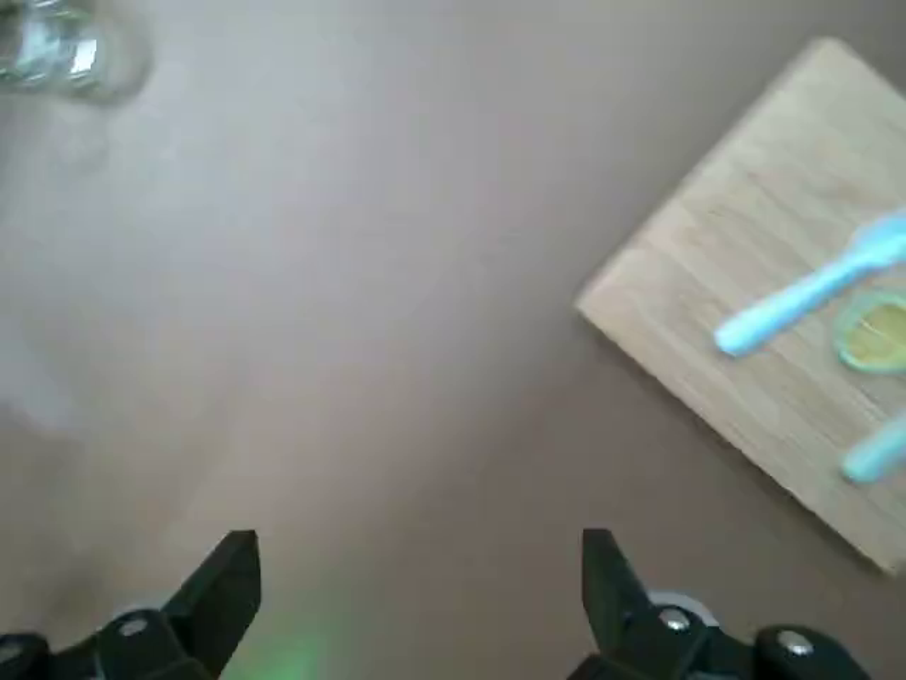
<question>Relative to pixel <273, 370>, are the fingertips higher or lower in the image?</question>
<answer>Lower</answer>
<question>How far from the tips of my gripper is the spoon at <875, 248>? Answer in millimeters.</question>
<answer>Roughly 378 millimeters</answer>
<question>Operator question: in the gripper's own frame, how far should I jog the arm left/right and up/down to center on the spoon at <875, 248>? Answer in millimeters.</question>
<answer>291 millimeters to the right, 93 millimeters up</answer>
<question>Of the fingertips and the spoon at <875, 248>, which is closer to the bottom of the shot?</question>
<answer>The fingertips</answer>
